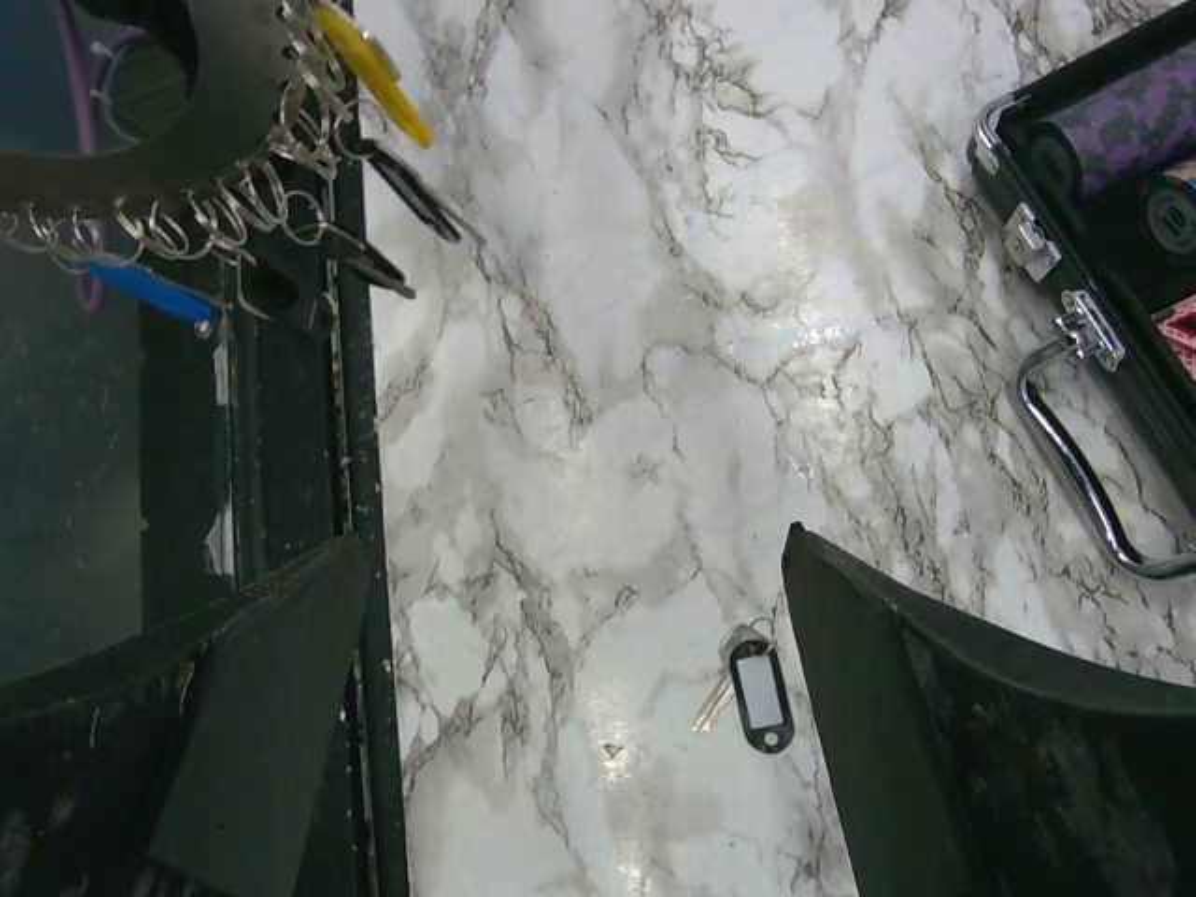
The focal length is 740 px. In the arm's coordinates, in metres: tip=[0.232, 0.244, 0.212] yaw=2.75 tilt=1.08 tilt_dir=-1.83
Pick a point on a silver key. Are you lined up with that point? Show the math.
Silver key: pixel (724, 690)
Going straight down, the gripper lands at: (690, 573)
Gap right in the picture ≈ 0.013 m
Gap up in the picture ≈ -0.052 m
Picture right, in the arm's axes = (cos(yaw), sin(yaw)) = (cos(2.75), sin(2.75)) = (-0.924, 0.382)
Picture up, in the arm's axes = (-sin(yaw), cos(yaw)) = (-0.382, -0.924)
Move = gap right · picture right + gap up · picture up = 0.013 · (-0.924, 0.382) + (-0.052) · (-0.382, -0.924) = (0.008, 0.053) m
Target = tip + move = (0.232, 0.244) + (0.008, 0.053) = (0.240, 0.297) m
Length of the move = √(0.008² + 0.053²) = 0.054 m
Lined up (within 0.02 m)? 0.054 ≥ 0.02, so no
